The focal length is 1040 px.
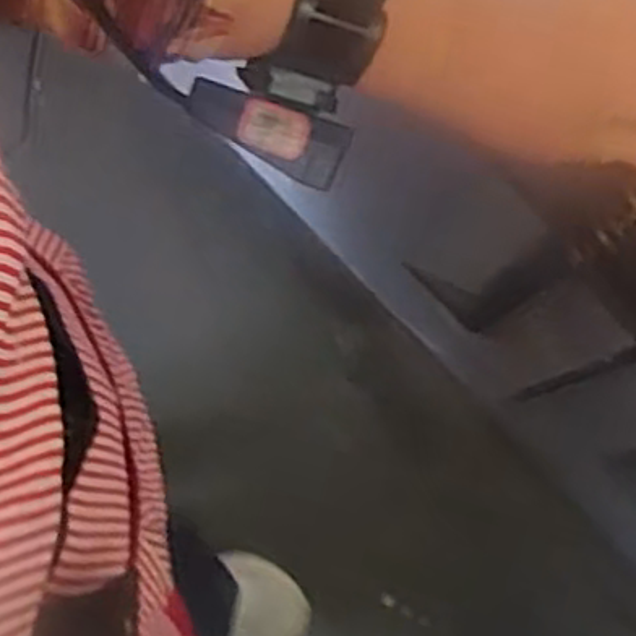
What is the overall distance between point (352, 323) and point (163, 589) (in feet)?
2.914

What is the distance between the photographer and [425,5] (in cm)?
39.7

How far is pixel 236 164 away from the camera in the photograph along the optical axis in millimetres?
1389

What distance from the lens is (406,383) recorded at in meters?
1.357

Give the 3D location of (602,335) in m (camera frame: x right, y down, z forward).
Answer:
(0.226, 0.013, 0.862)

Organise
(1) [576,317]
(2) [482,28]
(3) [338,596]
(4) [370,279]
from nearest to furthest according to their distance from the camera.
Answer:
(2) [482,28]
(1) [576,317]
(4) [370,279]
(3) [338,596]

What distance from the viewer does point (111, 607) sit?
383 millimetres

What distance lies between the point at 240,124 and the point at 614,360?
544 mm

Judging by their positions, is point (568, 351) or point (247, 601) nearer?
point (568, 351)

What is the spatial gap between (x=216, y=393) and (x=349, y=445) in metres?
0.183

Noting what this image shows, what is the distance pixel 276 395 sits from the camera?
1352 millimetres

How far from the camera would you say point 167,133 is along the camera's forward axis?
1388 mm

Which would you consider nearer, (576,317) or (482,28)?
(482,28)

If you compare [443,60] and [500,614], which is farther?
[500,614]

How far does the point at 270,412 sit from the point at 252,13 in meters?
0.986

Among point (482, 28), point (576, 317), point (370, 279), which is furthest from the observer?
point (370, 279)

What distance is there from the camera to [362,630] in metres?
1.296

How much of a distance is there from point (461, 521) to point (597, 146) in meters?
0.956

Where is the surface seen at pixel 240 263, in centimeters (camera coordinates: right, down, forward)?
(-10.4, -7.3, 138.5)

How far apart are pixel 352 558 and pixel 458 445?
7.66 inches

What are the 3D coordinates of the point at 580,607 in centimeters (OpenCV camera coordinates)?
(31.5, 35.2, 131.6)

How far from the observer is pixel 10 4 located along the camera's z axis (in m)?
0.373

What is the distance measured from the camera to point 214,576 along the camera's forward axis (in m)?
1.248
